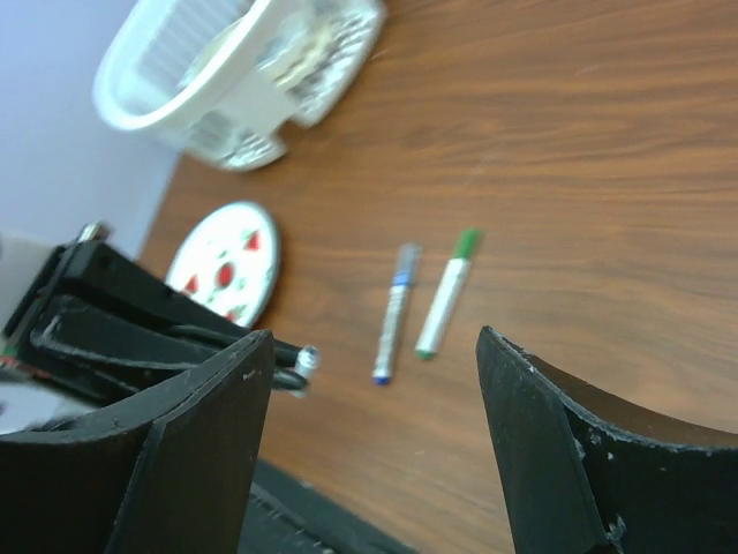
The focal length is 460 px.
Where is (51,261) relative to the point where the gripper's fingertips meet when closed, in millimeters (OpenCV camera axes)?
(-147, -28, 55)

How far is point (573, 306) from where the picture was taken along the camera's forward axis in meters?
0.342

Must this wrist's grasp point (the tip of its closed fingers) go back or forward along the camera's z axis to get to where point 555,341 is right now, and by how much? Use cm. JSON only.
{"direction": "forward", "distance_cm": 19.3}

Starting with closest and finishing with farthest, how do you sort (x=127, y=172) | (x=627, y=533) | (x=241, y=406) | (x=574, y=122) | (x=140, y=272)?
(x=627, y=533) < (x=241, y=406) < (x=140, y=272) < (x=574, y=122) < (x=127, y=172)

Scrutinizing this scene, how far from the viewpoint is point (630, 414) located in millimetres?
78

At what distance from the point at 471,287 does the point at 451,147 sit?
5.98 inches

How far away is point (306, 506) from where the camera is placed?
1.377 ft

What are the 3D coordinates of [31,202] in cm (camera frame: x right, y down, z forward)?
(-49.8, -11.7, 64.4)

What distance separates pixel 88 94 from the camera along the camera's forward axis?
679 millimetres

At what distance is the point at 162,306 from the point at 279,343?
0.059 metres

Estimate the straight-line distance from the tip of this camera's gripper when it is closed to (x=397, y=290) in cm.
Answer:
27.7

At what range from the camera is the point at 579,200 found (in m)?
0.364

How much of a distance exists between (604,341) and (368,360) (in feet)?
0.672

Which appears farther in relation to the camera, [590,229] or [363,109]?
[363,109]

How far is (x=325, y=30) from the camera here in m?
0.528

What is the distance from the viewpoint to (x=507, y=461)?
0.374 feet

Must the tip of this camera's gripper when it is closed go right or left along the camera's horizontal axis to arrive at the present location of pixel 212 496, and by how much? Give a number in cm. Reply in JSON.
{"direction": "left", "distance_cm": 3.3}

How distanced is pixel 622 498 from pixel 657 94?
39.2 cm

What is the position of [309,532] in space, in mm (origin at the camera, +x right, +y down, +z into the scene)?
(-62, 225, 408)

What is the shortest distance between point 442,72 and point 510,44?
75 millimetres

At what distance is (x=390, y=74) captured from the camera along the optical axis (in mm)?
536

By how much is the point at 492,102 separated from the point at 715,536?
0.449m

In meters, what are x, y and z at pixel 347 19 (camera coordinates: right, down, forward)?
(-0.037, -0.321, 0.546)

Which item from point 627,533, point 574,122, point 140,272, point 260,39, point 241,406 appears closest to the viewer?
point 627,533

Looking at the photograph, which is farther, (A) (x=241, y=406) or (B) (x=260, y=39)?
(B) (x=260, y=39)

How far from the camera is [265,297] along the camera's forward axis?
51.3cm

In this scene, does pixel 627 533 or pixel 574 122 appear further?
pixel 574 122
